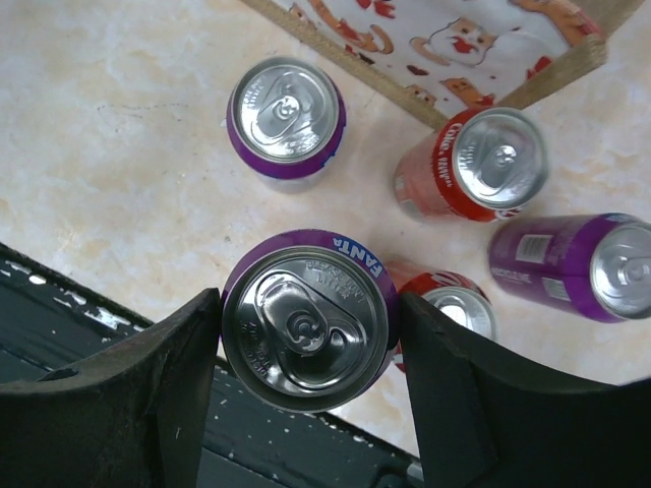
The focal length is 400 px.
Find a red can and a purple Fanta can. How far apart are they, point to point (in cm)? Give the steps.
Red can: pixel (478, 170), depth ≈ 20.8 cm
Purple Fanta can: pixel (286, 114), depth ≈ 20.2 cm
Gap across the image ≈ 10.3 cm
Depth gap = 20.8 - 20.2 = 0.6 cm
Total distance = √(gap across the image² + depth gap²) = √(10.3² + 0.6²) = 10.3 cm
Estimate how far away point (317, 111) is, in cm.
20.3
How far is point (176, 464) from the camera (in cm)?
9.4
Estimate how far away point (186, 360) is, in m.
0.100
